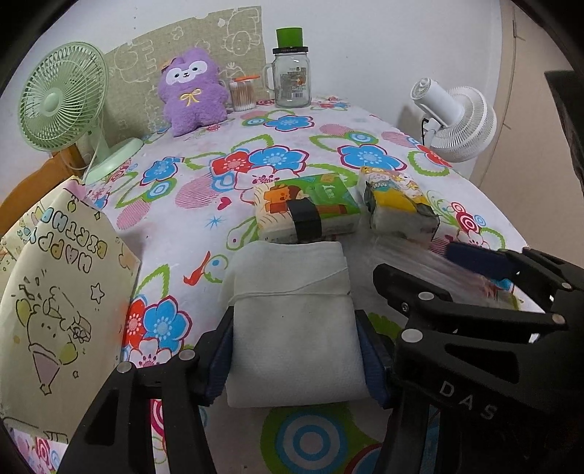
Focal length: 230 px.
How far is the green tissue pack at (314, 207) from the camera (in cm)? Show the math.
Physical size ~ 7.0 cm
Edges: (256, 217), (354, 201)
Size in pixels = sqrt((354 - 256)**2 + (217 - 201)**2) = 99 px
Depth = focal length * physical size / size in pixels = 230 * 7.0 / 99 = 16.3 cm
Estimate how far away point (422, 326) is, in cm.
7.2
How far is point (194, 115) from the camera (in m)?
0.345
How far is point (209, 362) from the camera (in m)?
0.072
